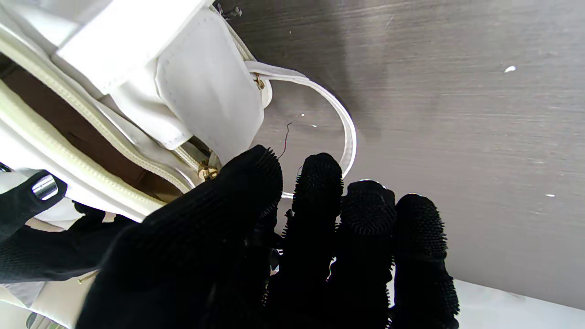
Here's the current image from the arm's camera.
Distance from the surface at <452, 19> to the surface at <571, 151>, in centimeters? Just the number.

11.4

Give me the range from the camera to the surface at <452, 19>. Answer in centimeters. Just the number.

10.9

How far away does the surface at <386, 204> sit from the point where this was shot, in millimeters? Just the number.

98

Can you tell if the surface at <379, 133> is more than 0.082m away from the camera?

Yep

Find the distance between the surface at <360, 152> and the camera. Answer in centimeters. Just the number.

21.4

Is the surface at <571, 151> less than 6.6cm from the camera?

Nope

